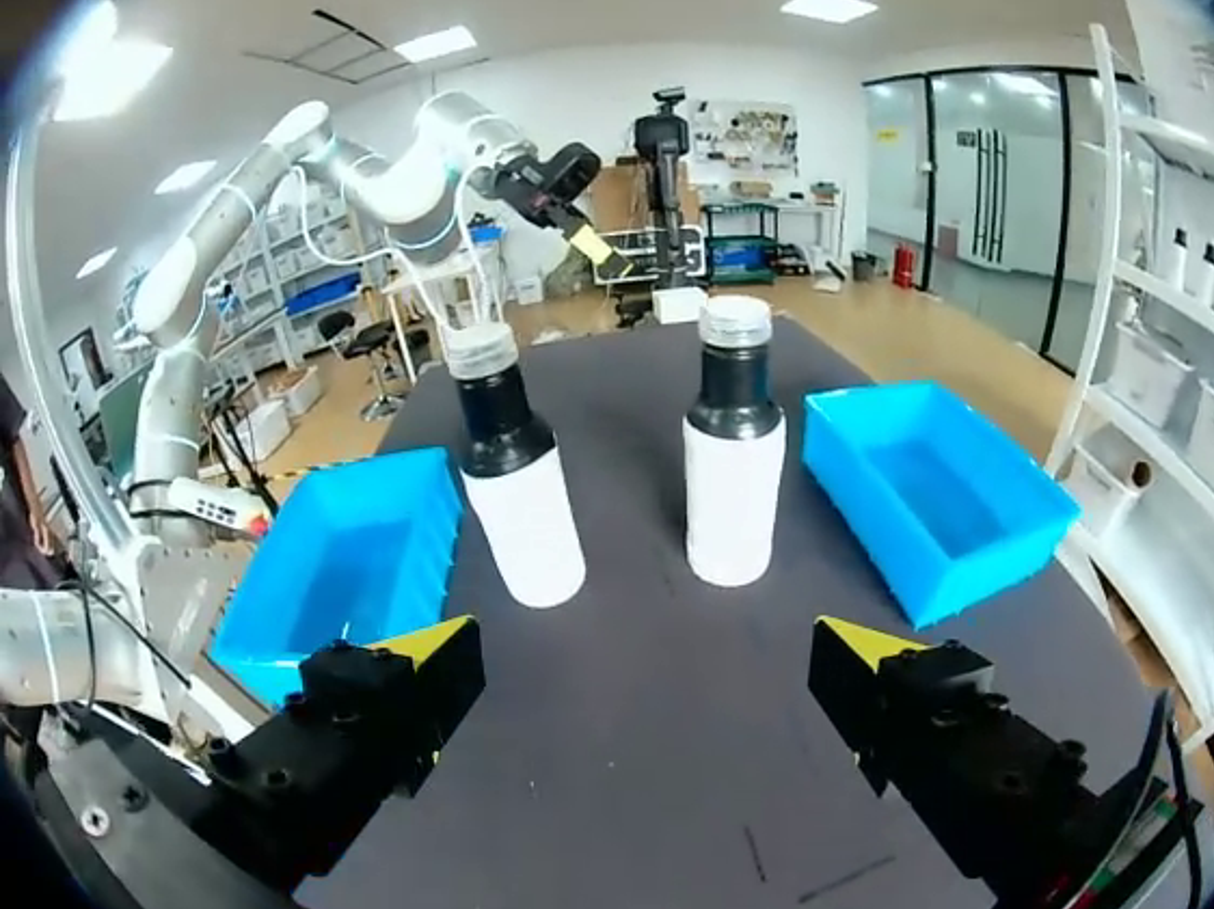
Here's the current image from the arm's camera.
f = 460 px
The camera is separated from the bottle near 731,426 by 25.7cm.
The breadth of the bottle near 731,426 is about 6.0cm.
